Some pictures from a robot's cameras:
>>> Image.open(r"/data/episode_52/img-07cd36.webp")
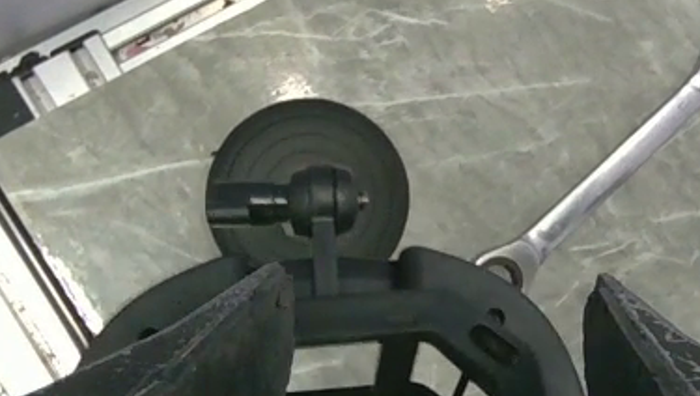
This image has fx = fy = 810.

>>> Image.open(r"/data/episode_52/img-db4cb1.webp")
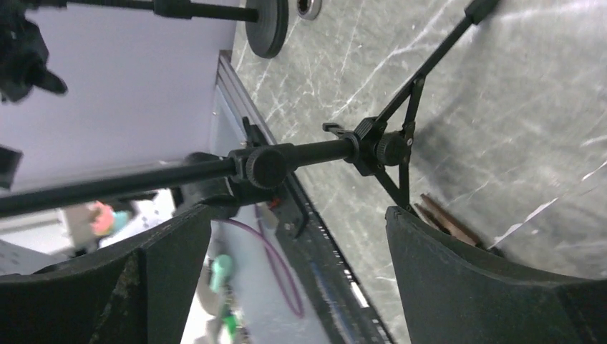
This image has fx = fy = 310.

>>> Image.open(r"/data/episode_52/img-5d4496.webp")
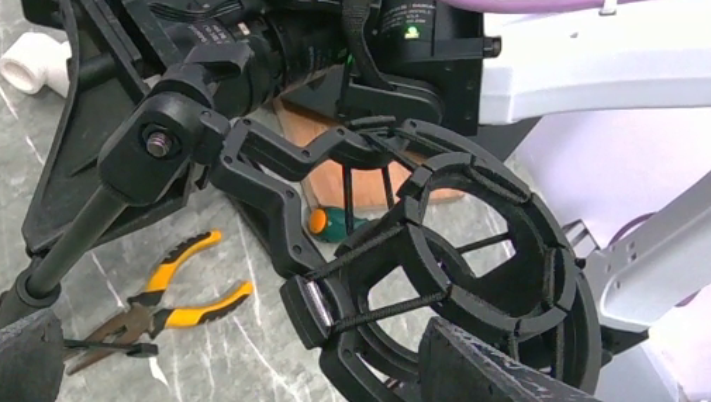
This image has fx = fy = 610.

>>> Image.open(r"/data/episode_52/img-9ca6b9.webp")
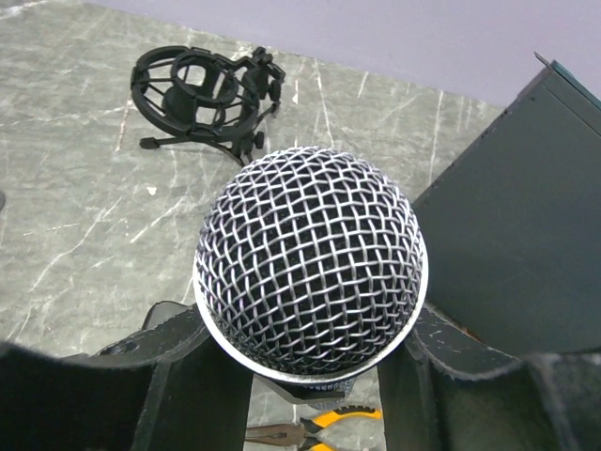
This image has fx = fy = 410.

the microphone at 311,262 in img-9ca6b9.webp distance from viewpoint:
3.4 inches
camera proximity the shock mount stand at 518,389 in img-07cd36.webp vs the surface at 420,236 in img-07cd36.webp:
the shock mount stand at 518,389 in img-07cd36.webp
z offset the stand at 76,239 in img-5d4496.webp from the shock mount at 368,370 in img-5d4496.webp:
3.1 inches
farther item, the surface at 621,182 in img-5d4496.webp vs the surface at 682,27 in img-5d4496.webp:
the surface at 621,182 in img-5d4496.webp
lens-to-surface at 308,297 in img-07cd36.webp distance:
6.4 inches
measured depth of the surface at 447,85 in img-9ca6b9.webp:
28.3 inches
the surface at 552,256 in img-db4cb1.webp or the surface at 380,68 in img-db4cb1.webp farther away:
the surface at 380,68 in img-db4cb1.webp
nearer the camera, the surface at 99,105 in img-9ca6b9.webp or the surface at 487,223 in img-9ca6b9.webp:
the surface at 487,223 in img-9ca6b9.webp
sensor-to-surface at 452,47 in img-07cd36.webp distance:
18.4 inches
